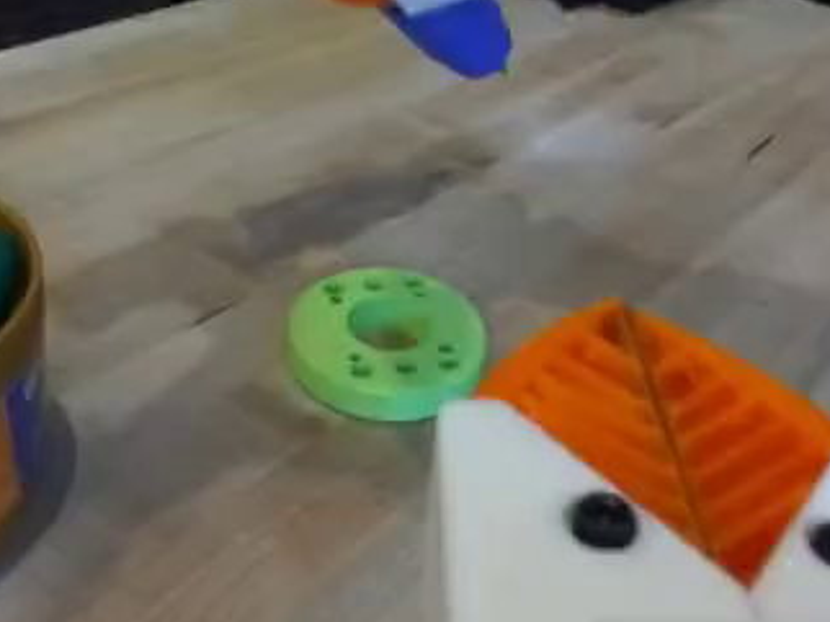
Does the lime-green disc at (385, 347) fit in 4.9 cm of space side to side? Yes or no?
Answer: No.
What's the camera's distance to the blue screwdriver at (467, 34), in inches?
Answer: The depth is 15 in.
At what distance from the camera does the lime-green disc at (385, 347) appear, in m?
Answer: Its depth is about 0.42 m.
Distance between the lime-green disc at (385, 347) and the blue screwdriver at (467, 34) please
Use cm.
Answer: About 14 cm.
